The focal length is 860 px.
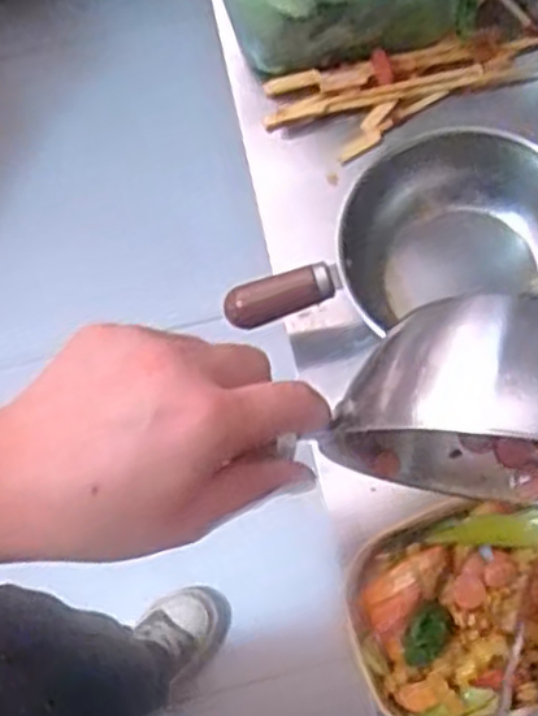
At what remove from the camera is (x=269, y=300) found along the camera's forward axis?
1.819ft

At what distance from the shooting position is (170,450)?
1.031ft

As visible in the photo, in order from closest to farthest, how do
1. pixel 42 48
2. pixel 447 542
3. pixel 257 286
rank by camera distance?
1. pixel 447 542
2. pixel 257 286
3. pixel 42 48

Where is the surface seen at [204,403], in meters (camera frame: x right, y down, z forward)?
(-0.023, 0.017, 0.318)

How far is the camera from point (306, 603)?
50.64 inches

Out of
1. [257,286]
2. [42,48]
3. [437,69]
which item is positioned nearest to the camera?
[257,286]

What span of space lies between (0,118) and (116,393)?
1611 mm

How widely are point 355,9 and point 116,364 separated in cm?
38.4

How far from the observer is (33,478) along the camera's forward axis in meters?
0.315

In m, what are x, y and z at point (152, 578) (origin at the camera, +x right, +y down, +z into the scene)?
(-0.176, 0.338, 1.307)

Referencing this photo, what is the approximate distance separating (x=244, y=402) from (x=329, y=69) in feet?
1.338

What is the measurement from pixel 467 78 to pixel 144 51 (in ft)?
4.055

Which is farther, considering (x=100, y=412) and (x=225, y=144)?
(x=225, y=144)

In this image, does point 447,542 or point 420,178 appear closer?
point 447,542

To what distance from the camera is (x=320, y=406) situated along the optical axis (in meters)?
0.352

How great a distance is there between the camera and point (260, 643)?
4.204 ft

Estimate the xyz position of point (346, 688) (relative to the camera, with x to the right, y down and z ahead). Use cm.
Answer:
(11.4, 50.0, 124.6)

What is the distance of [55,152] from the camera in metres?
1.854

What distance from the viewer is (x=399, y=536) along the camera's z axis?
0.478m

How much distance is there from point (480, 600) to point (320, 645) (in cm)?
85.4

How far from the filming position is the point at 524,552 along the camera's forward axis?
0.465 metres

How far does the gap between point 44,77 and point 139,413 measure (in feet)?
5.232
